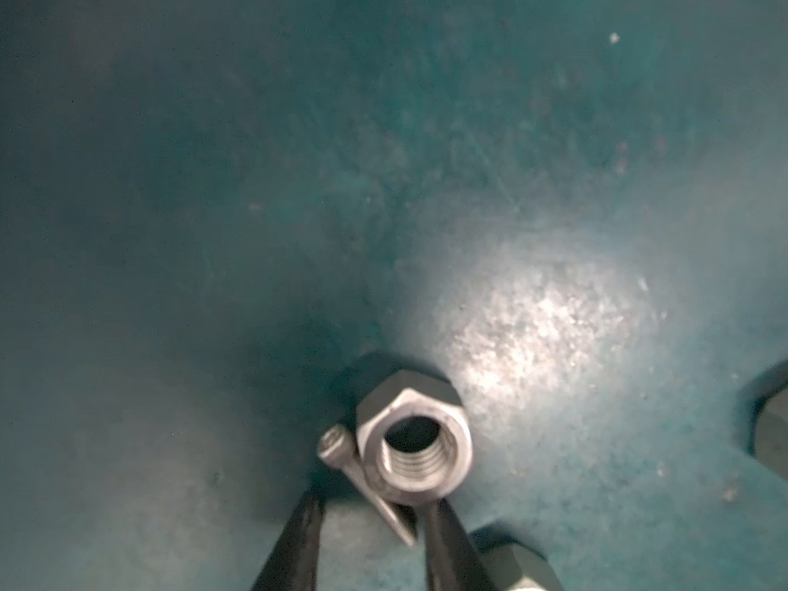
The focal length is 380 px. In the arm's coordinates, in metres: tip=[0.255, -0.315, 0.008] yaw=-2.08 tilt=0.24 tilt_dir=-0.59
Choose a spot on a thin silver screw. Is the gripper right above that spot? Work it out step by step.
Thin silver screw: at (366, 487)
Spot straight below the gripper: (367, 513)
Offset right in the picture: about 0.000 m
Offset up in the picture: about 0.009 m
Picture right, in the arm's axes = (cos(yaw), sin(yaw)) = (cos(-2.08), sin(-2.08)) = (-0.487, -0.873)
Picture up, in the arm's axes = (-sin(yaw), cos(yaw)) = (0.873, -0.487)
Move = offset right * picture right + offset up * picture up = 0.000 * (-0.487, -0.873) + 0.009 * (0.873, -0.487) = (0.008, -0.004) m
New position = tip + move = (0.255, -0.315) + (0.008, -0.004) = (0.263, -0.319) m
Length of the move = sqrt(0.008^2 + (-0.004)^2) = 0.009 m
Lined up (within 0.02 m)? 0.009 < 0.02, so yes
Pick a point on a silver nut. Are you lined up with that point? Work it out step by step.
Silver nut: at (413, 441)
Spot straight below the gripper: (367, 513)
Offset right in the picture: about 0.011 m
Offset up in the picture: about 0.019 m
Picture right, in the arm's axes = (cos(yaw), sin(yaw)) = (cos(-2.08), sin(-2.08)) = (-0.487, -0.873)
Picture up, in the arm's axes = (-sin(yaw), cos(yaw)) = (0.873, -0.487)
Move = offset right * picture right + offset up * picture up = 0.011 * (-0.487, -0.873) + 0.019 * (0.873, -0.487) = (0.011, -0.019) m
New position = tip + move = (0.255, -0.315) + (0.011, -0.019) = (0.266, -0.334) m
Length of the move = sqrt(0.011^2 + (-0.019)^2) = 0.022 m
Lined up (within 0.02 m)? 0.022 >= 0.02, so no
